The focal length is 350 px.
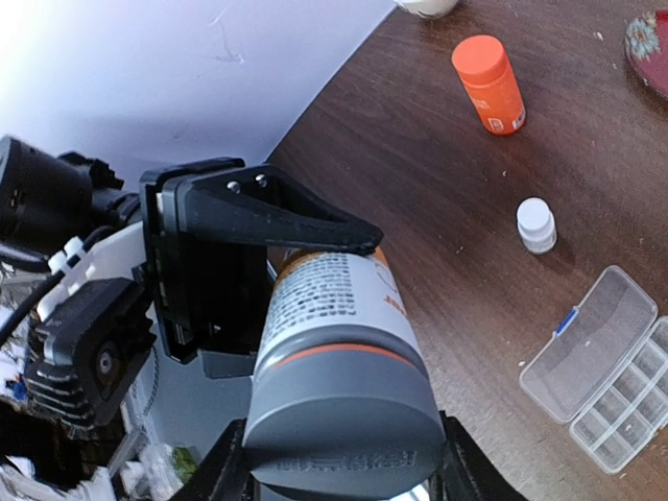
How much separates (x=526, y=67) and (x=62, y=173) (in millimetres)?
470

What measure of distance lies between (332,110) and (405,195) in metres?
0.22

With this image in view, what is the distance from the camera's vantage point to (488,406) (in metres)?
0.29

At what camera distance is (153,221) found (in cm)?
14.3

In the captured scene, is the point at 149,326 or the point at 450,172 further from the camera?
the point at 450,172

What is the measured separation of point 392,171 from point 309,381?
1.277 ft

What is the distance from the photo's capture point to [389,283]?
126 millimetres

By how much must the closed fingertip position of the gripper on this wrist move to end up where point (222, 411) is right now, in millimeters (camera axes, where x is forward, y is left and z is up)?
(399, 182, -201)

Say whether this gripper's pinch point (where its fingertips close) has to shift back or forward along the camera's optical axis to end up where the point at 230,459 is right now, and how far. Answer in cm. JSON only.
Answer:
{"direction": "back", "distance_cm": 2.1}

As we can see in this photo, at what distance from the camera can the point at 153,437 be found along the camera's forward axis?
0.60 meters

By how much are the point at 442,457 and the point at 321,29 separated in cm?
66.7

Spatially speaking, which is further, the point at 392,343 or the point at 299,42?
the point at 299,42

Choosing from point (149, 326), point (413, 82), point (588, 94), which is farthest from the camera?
point (413, 82)

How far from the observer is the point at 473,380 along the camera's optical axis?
306 mm

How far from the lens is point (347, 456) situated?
0.07 m

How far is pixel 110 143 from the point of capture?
49.8cm

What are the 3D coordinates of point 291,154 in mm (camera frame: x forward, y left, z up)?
(570, 78, 153)

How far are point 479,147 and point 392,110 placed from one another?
14.9 centimetres

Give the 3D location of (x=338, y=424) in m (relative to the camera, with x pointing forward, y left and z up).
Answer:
(0.071, 0.000, -0.038)

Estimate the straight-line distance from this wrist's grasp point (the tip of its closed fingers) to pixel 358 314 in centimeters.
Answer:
3.7

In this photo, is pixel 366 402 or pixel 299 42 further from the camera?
pixel 299 42

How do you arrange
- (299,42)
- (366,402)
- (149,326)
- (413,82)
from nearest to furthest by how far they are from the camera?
(366,402) → (149,326) → (413,82) → (299,42)

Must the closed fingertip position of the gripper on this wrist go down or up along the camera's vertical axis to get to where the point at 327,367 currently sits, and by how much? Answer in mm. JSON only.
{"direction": "up", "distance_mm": 27}

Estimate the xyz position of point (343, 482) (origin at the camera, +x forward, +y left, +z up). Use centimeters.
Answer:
(7.8, -0.1, -6.1)

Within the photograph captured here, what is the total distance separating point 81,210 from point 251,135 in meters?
0.52

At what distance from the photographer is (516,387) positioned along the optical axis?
0.916 feet

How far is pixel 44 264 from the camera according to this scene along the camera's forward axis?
0.15 metres
